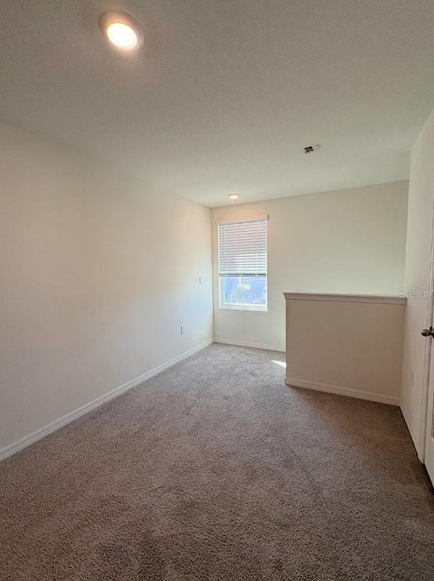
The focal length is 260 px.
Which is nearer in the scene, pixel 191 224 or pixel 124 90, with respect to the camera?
pixel 124 90

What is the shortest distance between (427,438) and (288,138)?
245 cm

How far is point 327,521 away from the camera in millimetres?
1371

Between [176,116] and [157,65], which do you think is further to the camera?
[176,116]

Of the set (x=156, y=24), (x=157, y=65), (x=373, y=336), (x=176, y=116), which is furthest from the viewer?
(x=373, y=336)

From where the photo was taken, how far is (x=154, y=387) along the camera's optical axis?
2.98 m

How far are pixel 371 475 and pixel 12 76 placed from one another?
3266 mm

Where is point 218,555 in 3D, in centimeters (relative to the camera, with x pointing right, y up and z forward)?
(1, -128, 122)

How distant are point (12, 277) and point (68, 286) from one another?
441 millimetres

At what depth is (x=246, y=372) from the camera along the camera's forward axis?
3.34 metres

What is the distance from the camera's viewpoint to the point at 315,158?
261 cm

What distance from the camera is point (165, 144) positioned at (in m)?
2.26

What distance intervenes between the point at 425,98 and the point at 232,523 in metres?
2.85

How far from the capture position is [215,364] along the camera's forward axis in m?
3.63

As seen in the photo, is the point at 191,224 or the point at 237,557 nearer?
the point at 237,557

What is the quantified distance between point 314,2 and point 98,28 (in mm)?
954

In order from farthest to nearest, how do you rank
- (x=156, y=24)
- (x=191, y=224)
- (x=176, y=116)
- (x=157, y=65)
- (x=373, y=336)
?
(x=191, y=224) → (x=373, y=336) → (x=176, y=116) → (x=157, y=65) → (x=156, y=24)

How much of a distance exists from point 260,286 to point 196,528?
3.41 meters

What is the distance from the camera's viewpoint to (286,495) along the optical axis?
1.53 metres

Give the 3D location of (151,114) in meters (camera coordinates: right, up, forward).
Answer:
(-0.46, 1.25, 1.83)

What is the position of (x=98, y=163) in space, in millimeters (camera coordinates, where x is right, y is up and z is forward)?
(-1185, 1270, 2590)

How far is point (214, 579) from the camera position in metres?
1.13

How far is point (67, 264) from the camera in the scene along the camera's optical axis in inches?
91.7
